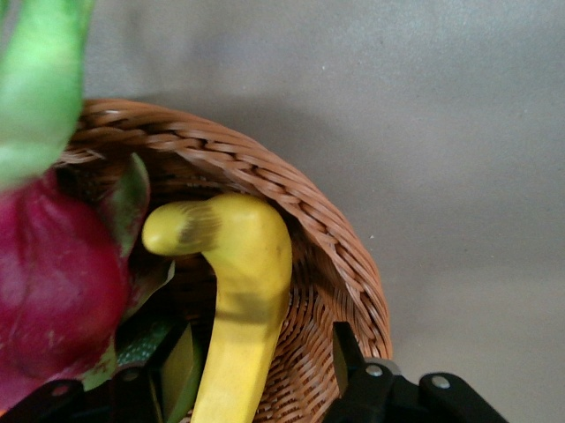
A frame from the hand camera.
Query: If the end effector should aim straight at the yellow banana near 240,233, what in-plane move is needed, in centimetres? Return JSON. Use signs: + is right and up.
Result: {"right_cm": -0.7, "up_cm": 5.4}
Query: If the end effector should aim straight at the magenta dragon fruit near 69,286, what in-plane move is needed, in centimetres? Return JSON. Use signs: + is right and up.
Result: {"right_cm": -7.0, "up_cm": 3.6}
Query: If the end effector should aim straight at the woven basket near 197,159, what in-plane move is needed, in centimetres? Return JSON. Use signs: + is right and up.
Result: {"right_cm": -2.6, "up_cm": 8.4}
